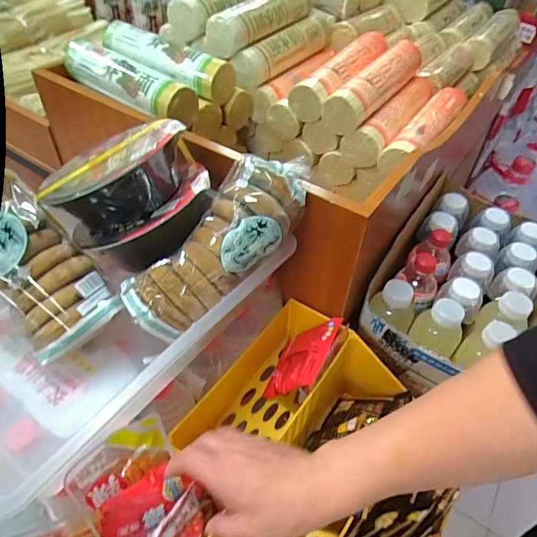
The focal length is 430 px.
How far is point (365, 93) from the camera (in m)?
0.686
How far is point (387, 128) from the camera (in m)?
0.705
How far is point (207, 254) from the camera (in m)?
0.416
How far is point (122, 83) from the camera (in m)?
0.644
